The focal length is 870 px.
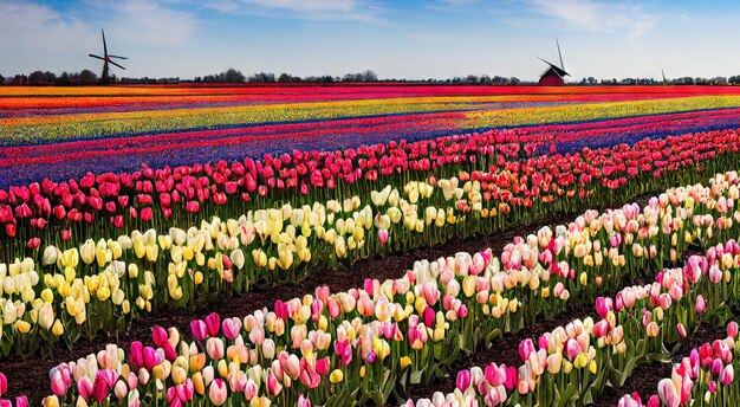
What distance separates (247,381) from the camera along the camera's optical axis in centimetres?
384

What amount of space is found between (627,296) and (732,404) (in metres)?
1.15

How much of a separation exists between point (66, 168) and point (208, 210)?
20.9 ft

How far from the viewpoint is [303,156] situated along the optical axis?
39.8ft

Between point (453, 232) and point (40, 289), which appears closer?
point (40, 289)

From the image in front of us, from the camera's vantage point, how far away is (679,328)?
5.02 m

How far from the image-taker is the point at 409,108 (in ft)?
116

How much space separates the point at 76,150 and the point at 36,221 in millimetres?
11605

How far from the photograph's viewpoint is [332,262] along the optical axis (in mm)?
8055

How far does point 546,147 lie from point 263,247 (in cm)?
937

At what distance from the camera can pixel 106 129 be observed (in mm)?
25344

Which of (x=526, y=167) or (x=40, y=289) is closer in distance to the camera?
(x=40, y=289)

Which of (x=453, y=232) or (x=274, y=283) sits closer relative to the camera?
(x=274, y=283)

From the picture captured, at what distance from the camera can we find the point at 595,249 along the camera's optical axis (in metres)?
6.77

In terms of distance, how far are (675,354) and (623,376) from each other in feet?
3.16

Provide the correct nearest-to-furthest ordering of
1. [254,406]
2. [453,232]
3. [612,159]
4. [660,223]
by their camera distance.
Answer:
[254,406] < [660,223] < [453,232] < [612,159]

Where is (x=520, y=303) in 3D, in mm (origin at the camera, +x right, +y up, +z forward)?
(1031, -683, 5945)

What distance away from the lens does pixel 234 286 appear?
728cm

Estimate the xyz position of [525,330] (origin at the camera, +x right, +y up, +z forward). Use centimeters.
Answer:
(111, -91, 622)

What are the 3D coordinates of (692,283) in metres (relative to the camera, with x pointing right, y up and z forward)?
(2.33, -0.58, 6.29)

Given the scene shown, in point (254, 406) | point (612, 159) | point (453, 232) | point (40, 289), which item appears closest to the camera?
point (254, 406)

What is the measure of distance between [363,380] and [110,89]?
45.3m

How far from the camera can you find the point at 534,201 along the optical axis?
35.2 ft
